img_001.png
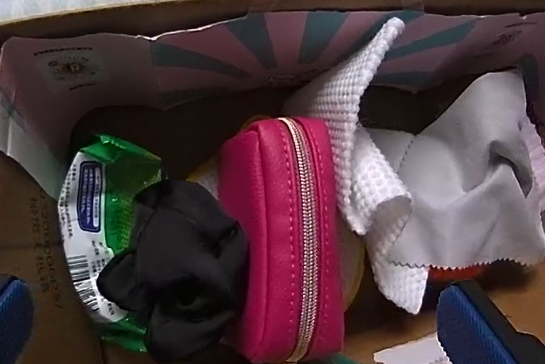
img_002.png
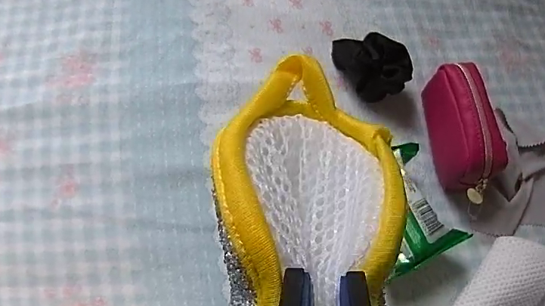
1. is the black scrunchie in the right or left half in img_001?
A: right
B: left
B
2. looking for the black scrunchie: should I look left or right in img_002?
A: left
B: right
B
